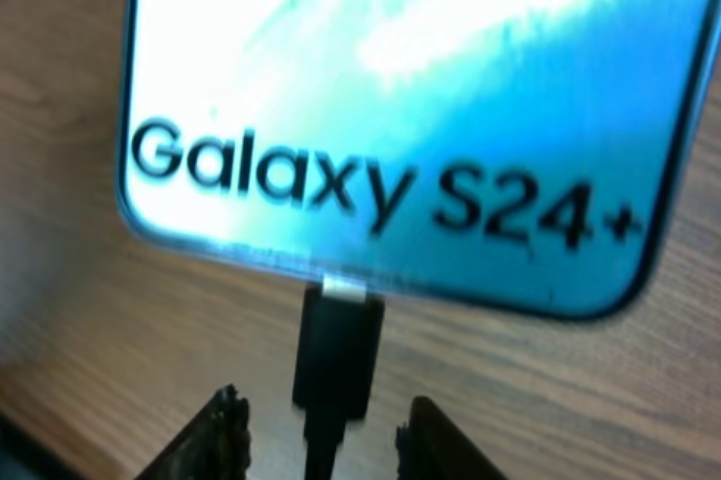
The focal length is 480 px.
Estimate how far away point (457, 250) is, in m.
0.061
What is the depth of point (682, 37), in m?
0.052
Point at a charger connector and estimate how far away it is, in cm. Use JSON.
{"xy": [338, 342], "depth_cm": 7.3}
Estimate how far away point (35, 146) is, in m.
0.339
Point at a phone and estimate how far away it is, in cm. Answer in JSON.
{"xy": [411, 84], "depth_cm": 5.8}
